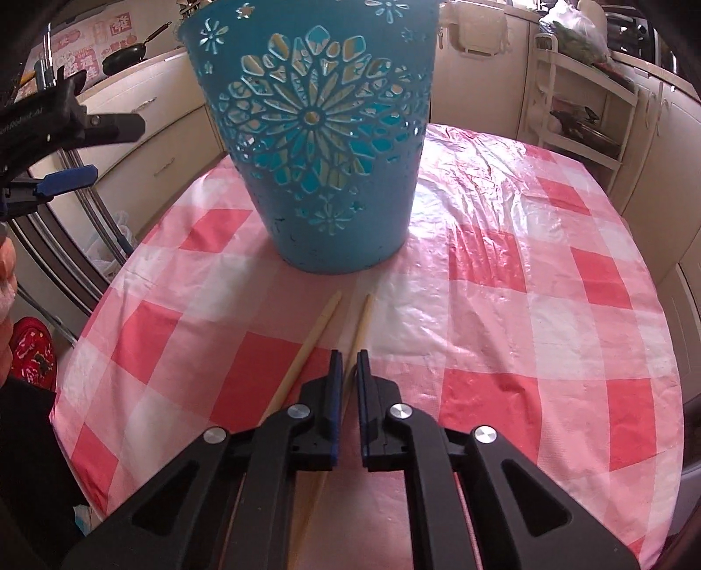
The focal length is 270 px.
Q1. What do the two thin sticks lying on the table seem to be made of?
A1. They seem to be made of light-coloured wood or bamboo.

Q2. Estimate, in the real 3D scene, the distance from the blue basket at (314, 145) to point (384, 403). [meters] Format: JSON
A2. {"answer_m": 0.101}

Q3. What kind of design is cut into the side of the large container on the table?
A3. Flower-like cut-outs

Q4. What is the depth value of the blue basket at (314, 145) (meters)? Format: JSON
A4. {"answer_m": 0.095}

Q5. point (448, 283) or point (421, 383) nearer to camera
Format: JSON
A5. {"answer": "point (421, 383)"}

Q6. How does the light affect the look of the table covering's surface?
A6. It makes shiny reflections and glare on the covering, especially toward the far side.

